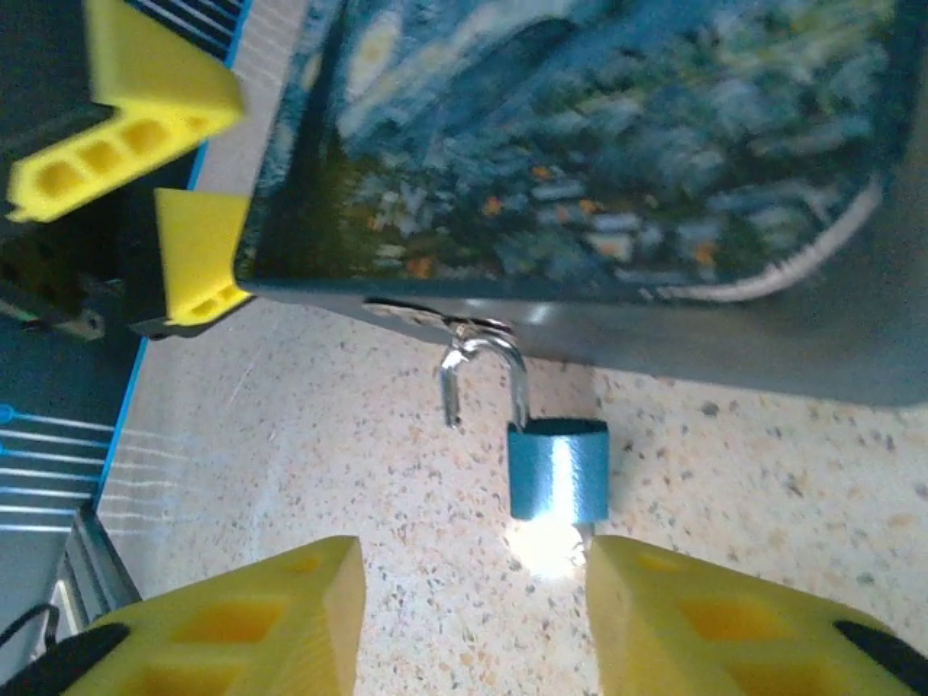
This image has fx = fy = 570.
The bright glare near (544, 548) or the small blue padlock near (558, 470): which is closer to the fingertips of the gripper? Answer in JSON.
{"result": "small blue padlock"}
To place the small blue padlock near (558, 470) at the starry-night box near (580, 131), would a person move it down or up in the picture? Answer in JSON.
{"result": "up"}
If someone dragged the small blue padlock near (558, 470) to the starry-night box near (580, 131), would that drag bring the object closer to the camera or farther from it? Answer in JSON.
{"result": "closer"}
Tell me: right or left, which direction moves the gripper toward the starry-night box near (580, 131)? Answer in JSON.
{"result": "right"}
